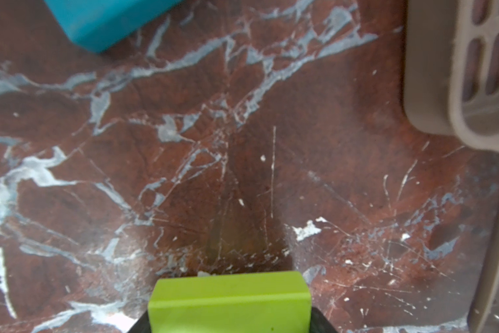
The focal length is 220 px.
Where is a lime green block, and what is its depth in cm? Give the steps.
Pixel: (232, 319)
Endpoints: (150, 325), (310, 313)
Size in pixels = sqrt((310 - 150)^2 + (325 - 313)^2) = 160 px
Physical size: about 6.0 cm
Distance from the camera = focal length * physical size / size in pixels = 220 * 6.0 / 160 = 8.2 cm
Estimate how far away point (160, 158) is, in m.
0.081
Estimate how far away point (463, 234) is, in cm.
11.3
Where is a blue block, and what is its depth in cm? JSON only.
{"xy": [97, 22], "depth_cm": 5.6}
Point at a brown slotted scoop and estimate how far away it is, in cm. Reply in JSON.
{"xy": [477, 47], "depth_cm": 8.4}
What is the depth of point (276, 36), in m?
0.074
